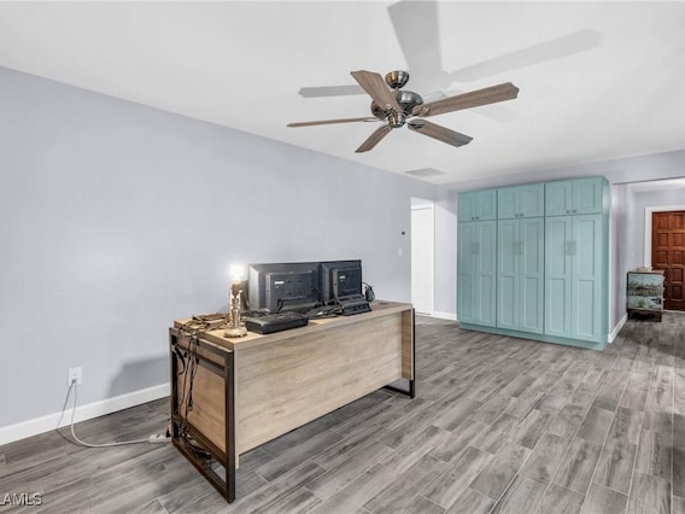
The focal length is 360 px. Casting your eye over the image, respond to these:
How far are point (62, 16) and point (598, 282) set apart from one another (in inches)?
210

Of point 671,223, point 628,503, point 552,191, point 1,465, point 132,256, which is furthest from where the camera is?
point 671,223

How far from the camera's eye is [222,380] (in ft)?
6.11

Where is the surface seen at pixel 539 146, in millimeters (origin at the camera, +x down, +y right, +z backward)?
(-1233, 2202, -3969)

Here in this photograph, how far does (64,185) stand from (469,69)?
9.52 feet

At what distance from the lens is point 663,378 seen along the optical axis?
3.40 m

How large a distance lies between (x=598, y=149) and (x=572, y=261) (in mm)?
1345

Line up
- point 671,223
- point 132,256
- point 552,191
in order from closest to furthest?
point 132,256, point 552,191, point 671,223

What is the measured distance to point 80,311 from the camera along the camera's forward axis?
2.61 metres

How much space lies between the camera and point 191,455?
2116 millimetres

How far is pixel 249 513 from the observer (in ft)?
5.60

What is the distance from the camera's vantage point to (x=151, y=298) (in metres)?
2.95

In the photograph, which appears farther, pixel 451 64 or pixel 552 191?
pixel 552 191

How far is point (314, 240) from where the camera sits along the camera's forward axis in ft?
13.7

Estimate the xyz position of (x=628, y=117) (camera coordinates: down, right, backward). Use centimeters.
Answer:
(-123, 253, -313)

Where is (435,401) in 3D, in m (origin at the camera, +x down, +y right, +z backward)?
(1.18, 0.77, -2.92)

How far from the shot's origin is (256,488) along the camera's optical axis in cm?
189

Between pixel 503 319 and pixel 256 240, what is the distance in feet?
11.8

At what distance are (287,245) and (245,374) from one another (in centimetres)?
212

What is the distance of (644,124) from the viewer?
3.30 metres

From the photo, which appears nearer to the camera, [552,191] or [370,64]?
[370,64]

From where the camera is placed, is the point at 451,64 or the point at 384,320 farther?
the point at 384,320

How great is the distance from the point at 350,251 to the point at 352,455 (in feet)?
9.09
